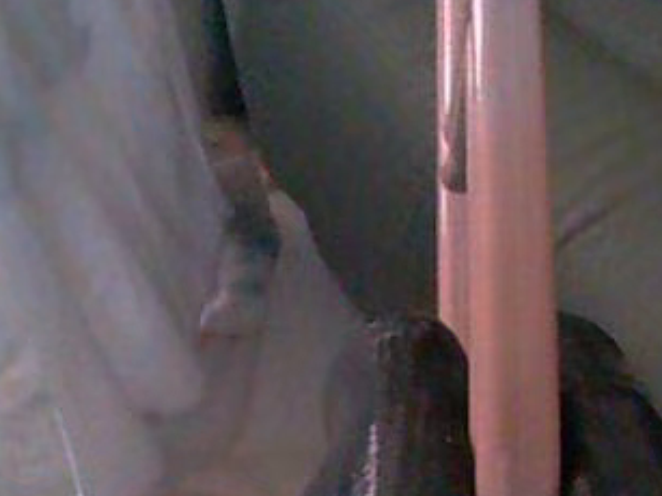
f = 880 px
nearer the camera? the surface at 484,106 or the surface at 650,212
the surface at 484,106
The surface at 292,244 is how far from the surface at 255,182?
4.7 inches
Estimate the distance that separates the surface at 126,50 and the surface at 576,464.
27.6 inches
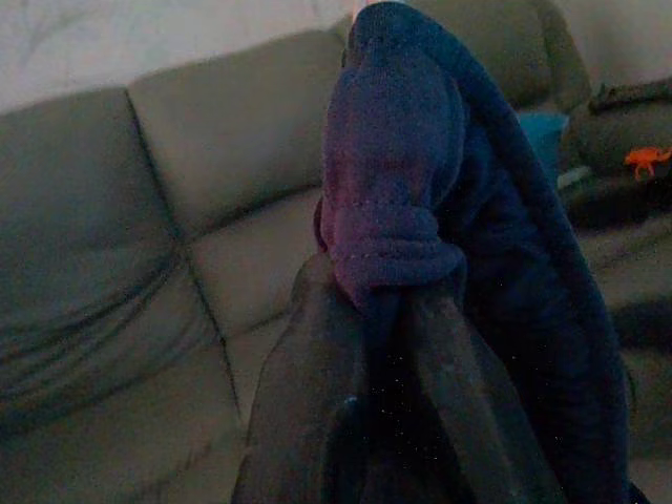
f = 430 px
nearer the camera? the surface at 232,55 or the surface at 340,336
the surface at 340,336
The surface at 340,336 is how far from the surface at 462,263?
1.2 inches
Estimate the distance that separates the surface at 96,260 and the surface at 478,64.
32.8 inches
